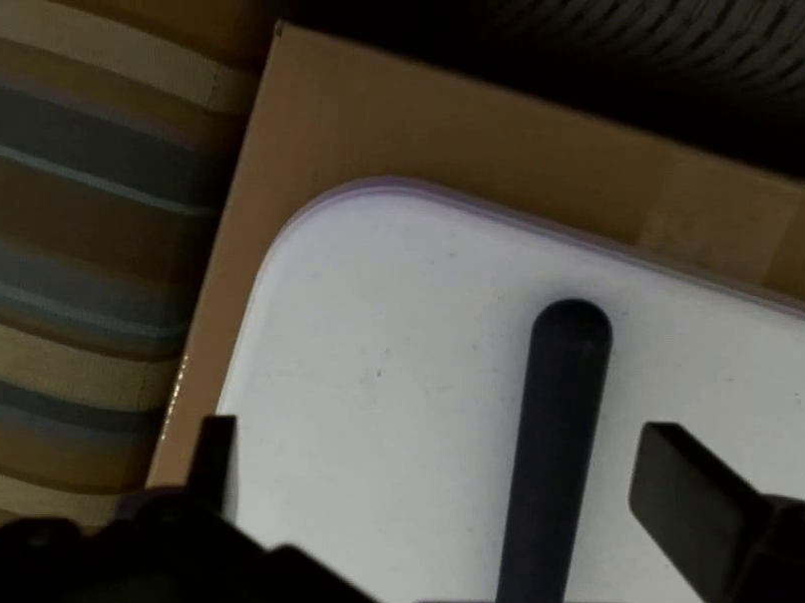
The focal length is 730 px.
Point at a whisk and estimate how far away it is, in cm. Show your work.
Position in the image: (555, 452)
Edge pixels: (515, 448), (590, 460)
Apparent size = sqrt((590 - 515)^2 + (460 - 448)^2) = 76 px
Physical size ≈ 2.4 cm
Distance = focal length * physical size / apparent size = 730 * 2.4 / 76 = 23.1 cm
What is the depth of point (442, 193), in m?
0.25
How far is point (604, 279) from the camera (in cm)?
23.8
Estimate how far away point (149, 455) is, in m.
0.37
